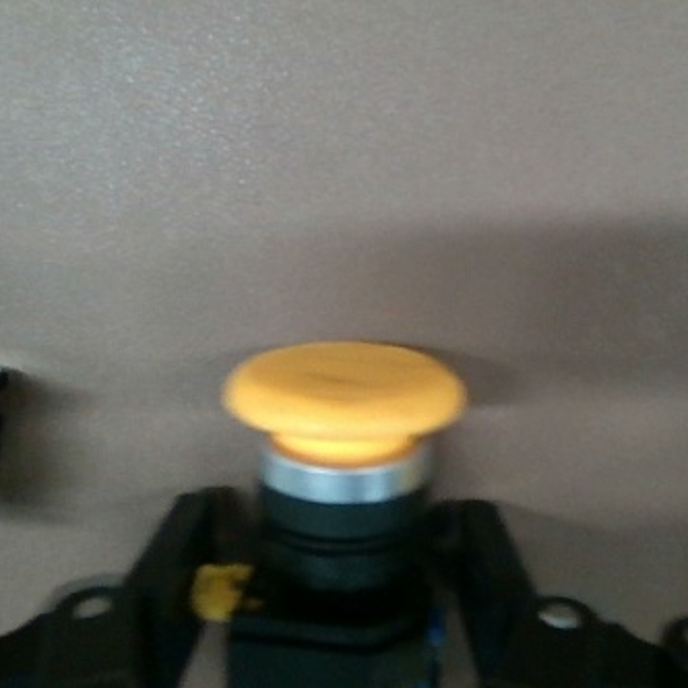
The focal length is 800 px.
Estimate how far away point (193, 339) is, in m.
0.154
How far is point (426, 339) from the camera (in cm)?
15.0
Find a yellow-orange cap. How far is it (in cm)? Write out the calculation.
Position in the image: (341, 403)
Edges: (226, 404), (463, 404)
Size in pixels = 463 − 226 = 237 px
Actual size ≈ 3.8 cm
Distance from the camera = focal length × actual size / size in pixels = 800 × 3.8 / 237 = 12.8 cm
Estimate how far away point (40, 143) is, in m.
0.153
